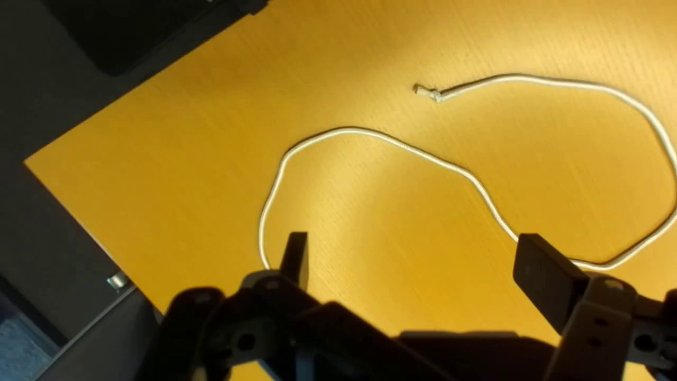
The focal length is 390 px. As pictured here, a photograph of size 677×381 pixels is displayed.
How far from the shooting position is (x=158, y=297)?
533 mm

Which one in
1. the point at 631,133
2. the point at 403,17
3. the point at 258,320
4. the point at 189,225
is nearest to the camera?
the point at 258,320

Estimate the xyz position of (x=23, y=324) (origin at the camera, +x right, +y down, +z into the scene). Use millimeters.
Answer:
(-1389, 577, 1703)

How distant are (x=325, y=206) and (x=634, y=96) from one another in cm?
33.6

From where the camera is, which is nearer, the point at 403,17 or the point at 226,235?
the point at 403,17

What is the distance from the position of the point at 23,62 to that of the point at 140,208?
3.935 feet

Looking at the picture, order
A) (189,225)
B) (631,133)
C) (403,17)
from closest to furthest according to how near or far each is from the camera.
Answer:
(403,17) < (631,133) < (189,225)

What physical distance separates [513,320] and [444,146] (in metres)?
0.271

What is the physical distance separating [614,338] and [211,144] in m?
0.409

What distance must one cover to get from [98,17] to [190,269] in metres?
0.304

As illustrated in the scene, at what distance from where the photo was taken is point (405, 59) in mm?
380

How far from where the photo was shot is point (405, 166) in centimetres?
43.0

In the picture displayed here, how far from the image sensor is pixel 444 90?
0.392 m

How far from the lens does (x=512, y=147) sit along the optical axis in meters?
0.414

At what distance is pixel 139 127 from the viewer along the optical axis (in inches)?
16.71

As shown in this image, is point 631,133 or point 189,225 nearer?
point 631,133

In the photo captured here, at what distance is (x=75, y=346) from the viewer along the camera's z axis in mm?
456

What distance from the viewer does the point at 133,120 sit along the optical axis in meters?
0.422

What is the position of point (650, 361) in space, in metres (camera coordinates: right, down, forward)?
(0.092, 0.050, 0.115)

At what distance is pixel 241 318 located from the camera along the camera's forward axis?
111mm

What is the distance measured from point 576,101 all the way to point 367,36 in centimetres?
21.9

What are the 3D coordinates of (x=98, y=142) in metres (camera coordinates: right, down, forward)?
(-0.270, -0.056, 0.434)

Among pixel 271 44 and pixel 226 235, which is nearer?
pixel 271 44
